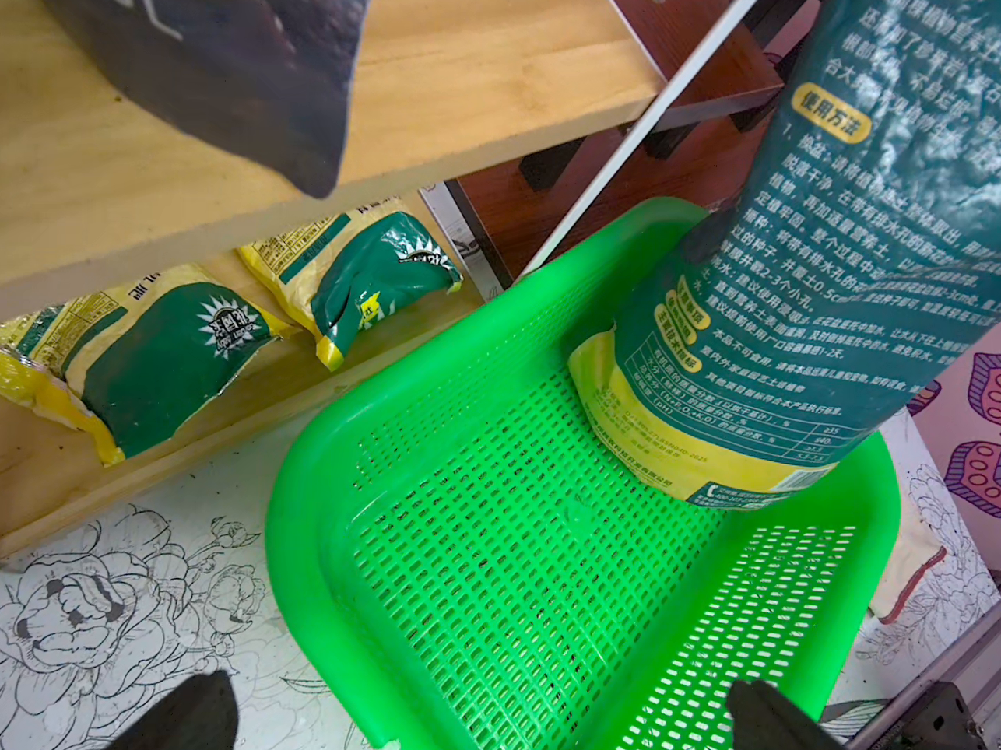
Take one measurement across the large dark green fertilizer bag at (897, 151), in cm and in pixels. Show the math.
Physical span: about 14.1 cm
Opposite edges: (819, 21), (999, 319)
Span in pixels = sqrt((999 - 819)^2 + (319 - 21)^2) = 348 px
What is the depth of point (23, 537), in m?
0.22
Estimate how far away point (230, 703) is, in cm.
9.1
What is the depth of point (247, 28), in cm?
8.9
